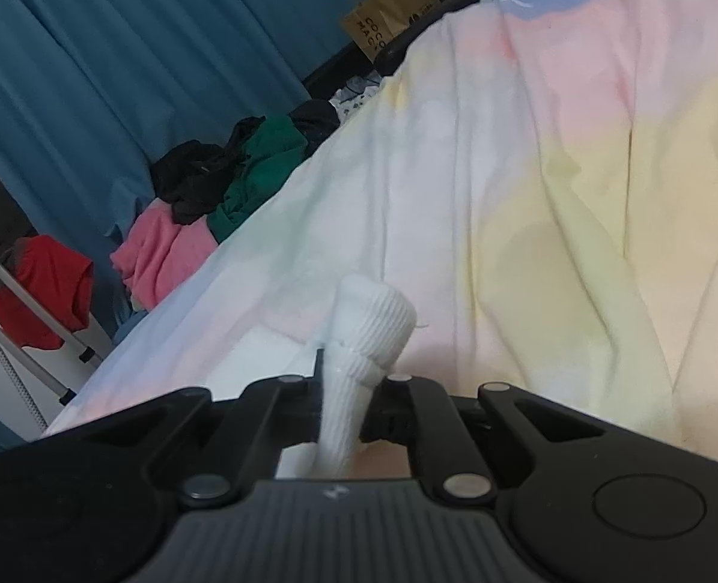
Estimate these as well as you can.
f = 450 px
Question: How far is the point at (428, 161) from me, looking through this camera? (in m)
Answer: Around 0.345 m

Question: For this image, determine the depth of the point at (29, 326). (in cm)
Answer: Around 101.9 cm

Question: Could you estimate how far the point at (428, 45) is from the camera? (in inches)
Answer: Around 20.7 in

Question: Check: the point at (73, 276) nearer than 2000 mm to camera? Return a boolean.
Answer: True

